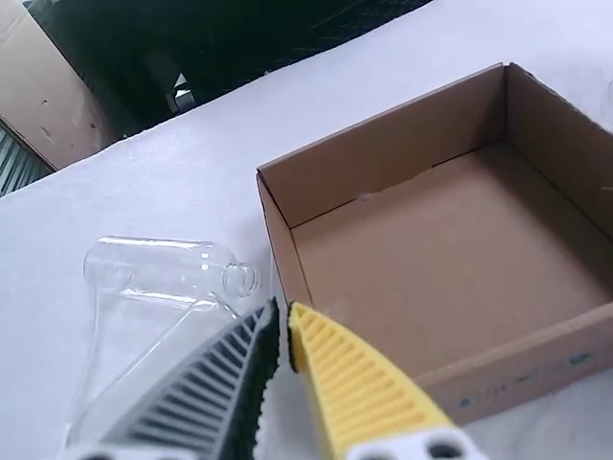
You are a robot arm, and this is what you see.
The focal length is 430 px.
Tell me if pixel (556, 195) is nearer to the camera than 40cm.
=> yes
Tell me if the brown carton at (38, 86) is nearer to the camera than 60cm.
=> no
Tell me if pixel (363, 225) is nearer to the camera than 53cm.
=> yes
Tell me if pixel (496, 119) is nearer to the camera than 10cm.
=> no
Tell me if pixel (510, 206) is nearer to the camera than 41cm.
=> yes
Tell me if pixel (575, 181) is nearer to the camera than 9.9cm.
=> no
